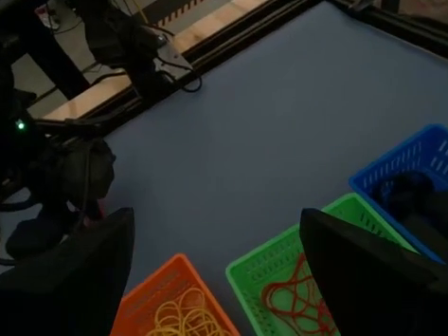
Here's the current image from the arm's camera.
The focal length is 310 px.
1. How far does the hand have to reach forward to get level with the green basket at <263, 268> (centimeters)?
Around 17 cm to go.
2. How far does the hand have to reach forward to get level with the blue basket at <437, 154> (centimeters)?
Around 21 cm to go.
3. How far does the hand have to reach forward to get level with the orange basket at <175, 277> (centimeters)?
Around 18 cm to go.
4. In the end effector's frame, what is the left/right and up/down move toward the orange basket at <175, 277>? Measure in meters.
Shift 0.03 m to the left and 0.18 m down.
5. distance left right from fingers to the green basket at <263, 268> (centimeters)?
Close to 6 cm to the right.
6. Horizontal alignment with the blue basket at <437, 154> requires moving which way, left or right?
Going by the photo, right.
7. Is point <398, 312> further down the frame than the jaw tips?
Yes.
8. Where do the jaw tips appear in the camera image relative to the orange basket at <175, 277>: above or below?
In the camera image, the jaw tips are above the orange basket at <175, 277>.
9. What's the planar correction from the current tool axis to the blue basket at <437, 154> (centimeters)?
Aligning the claw with the blue basket at <437, 154> in the gripper's frame takes 25 cm to the right and 5 cm down.
